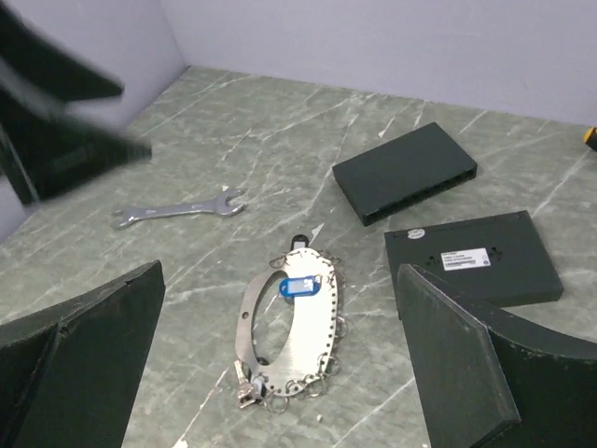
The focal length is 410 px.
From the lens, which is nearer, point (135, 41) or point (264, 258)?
point (264, 258)

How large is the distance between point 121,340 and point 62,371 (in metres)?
0.03

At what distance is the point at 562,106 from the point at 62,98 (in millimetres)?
580

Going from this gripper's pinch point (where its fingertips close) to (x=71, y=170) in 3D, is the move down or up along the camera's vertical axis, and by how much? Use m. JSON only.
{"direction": "up", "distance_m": 0.053}

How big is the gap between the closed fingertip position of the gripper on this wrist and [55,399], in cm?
8.2

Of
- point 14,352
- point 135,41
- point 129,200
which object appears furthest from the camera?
point 135,41

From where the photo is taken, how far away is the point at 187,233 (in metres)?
0.59

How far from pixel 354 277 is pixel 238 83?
1.666 ft

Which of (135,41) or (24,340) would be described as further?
(135,41)

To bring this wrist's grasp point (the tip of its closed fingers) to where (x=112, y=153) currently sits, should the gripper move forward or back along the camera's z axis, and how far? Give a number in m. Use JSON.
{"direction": "forward", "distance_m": 0.118}

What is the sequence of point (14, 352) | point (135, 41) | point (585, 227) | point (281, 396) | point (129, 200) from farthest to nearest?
point (135, 41), point (129, 200), point (585, 227), point (281, 396), point (14, 352)

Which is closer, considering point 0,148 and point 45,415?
point 45,415

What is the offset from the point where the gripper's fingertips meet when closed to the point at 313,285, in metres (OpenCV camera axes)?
(0.024, 0.052, 0.319)

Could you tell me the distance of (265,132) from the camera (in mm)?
685

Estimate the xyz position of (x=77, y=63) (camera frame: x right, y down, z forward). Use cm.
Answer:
(-17.1, -12.5, 31.0)

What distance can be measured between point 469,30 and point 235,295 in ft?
1.49

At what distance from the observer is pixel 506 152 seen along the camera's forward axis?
534 mm

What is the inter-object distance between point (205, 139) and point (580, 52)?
55.5cm

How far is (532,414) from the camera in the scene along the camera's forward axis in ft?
0.21

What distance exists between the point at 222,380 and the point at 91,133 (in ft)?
0.98

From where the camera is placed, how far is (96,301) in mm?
104

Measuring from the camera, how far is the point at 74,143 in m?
0.25

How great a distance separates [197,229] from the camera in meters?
0.59

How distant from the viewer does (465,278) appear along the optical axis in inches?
16.45

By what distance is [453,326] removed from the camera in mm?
97

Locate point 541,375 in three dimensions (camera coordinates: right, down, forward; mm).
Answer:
(38, 23, 62)

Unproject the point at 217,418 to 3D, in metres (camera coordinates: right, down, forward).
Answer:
(-0.084, 0.201, 0.418)
